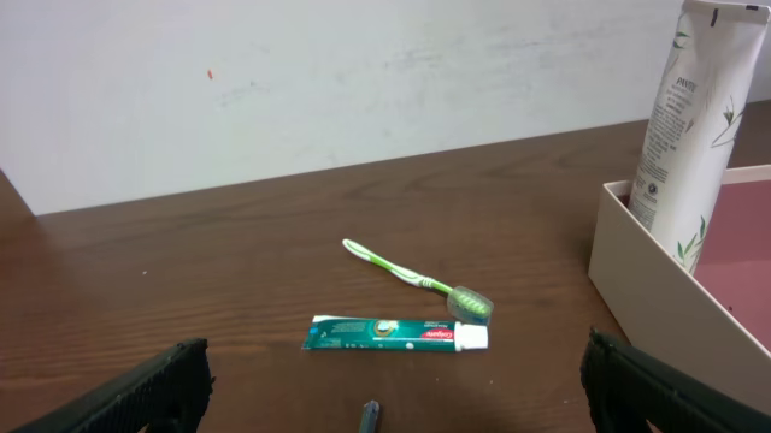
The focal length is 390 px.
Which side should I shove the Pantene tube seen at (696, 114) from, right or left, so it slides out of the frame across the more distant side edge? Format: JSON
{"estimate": "right"}
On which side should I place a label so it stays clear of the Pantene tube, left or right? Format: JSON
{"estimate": "left"}
